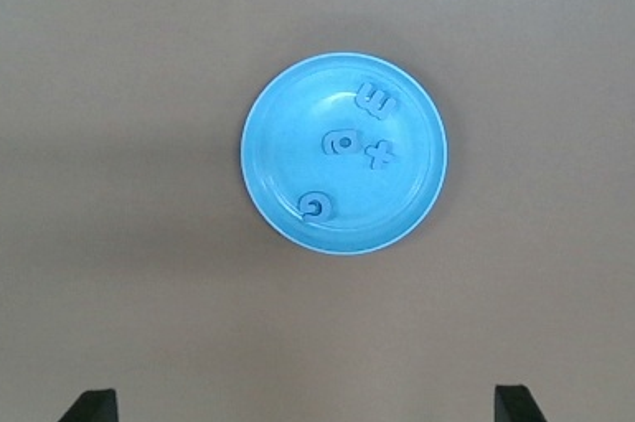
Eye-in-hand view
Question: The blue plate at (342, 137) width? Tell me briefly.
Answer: Something like 7.7in.

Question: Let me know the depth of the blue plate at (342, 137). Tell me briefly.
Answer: Somewhere near 24.7in.

